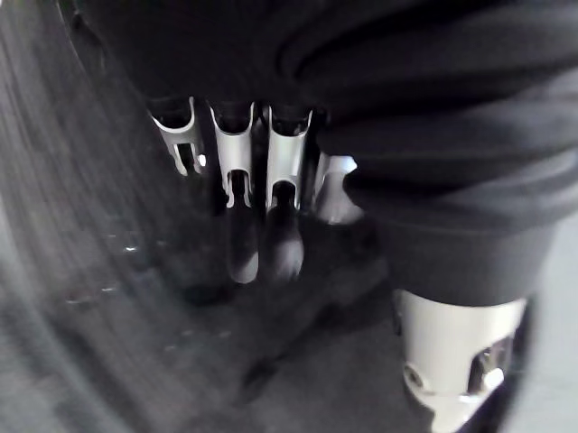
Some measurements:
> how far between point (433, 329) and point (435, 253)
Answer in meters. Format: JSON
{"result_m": 0.028}
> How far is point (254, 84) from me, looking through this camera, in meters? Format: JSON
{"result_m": 0.071}
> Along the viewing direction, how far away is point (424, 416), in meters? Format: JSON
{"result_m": 0.091}
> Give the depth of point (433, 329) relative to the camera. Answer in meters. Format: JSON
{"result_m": 0.079}
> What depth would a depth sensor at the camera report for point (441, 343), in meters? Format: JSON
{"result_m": 0.080}
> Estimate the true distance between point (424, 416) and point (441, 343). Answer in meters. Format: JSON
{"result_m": 0.031}
